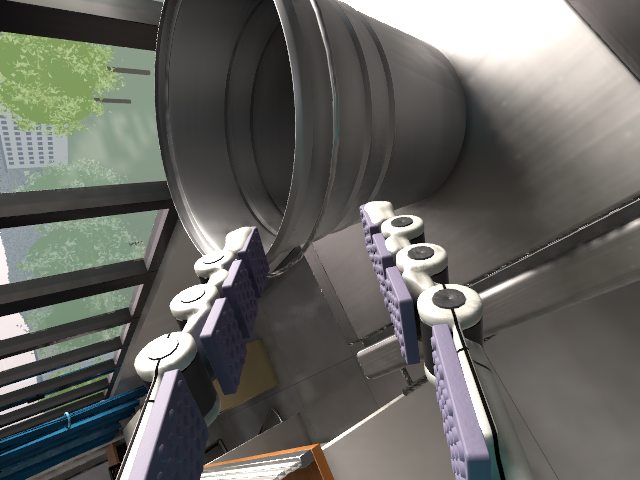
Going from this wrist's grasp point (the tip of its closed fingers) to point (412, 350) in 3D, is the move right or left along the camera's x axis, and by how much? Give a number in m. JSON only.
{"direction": "right", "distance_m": 0.028}

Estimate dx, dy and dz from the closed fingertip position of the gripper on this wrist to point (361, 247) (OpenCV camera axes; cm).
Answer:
(6.7, 0.4, 43.8)

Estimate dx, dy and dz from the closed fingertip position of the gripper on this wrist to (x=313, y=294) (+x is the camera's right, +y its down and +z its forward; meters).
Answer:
(-0.035, 0.306, 2.035)

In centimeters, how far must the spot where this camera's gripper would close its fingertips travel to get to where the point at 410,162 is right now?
24.8

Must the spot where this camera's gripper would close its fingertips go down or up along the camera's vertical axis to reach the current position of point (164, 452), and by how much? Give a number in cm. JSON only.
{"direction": "down", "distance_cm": 3.3}

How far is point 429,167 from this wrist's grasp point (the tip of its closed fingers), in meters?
0.288

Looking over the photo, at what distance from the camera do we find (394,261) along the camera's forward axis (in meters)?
0.120

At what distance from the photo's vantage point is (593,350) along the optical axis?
3.691ft

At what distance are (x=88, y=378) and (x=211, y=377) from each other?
342.7cm

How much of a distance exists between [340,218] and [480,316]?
26.0 centimetres

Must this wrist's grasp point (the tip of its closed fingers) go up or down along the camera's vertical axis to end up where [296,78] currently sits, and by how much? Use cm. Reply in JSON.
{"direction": "up", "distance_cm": 10.7}

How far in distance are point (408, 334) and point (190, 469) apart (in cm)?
6.0

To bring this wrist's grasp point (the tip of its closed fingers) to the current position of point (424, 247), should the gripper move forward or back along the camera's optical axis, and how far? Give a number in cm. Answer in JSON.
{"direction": "back", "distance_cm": 3.5}

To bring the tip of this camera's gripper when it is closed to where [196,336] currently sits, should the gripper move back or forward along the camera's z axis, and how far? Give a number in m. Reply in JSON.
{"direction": "back", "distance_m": 0.043}

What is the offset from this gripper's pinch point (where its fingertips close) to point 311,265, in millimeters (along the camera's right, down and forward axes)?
(-13, 39, 548)

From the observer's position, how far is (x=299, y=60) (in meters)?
0.234

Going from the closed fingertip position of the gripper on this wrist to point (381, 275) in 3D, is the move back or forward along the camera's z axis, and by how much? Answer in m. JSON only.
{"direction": "back", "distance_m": 0.021}

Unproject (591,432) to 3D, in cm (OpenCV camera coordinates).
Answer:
(83.4, 59.2, 116.8)

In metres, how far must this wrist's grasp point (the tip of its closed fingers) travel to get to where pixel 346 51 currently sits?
0.200

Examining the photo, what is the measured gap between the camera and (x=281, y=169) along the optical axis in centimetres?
52.0
